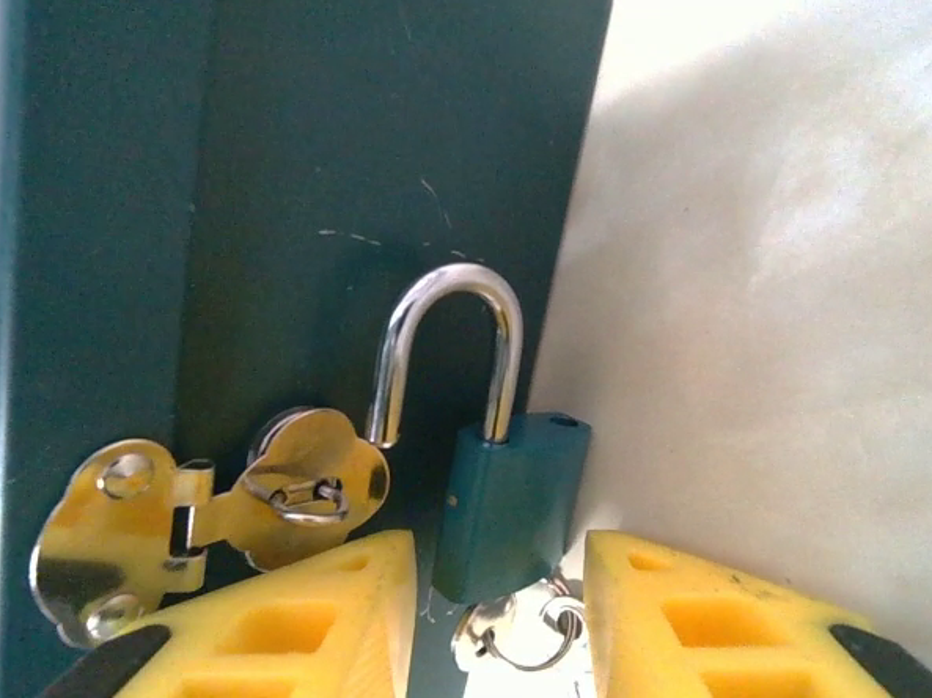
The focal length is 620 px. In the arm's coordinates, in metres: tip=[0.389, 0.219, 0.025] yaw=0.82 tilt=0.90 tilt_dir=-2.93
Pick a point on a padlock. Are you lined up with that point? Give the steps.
Padlock: at (516, 470)
Going straight down, the gripper lands at: (501, 560)
Error right in the picture ≈ 0.006 m
Error up in the picture ≈ 0.015 m
Picture right, in the arm's axes = (cos(yaw), sin(yaw)) = (cos(0.82), sin(0.82)) = (0.682, 0.731)
Picture up, in the arm's axes = (-sin(yaw), cos(yaw)) = (-0.731, 0.682)
Move = error right × picture right + error up × picture up = 0.006 × (0.682, 0.731) + 0.015 × (-0.731, 0.682) = (-0.007, 0.015) m
New position = tip + move = (0.389, 0.219) + (-0.007, 0.015) = (0.382, 0.234) m
Length of the move = √((-0.007)² + 0.015²) = 0.017 m
Lined up (within 0.02 m)? 0.017 < 0.02, so yes
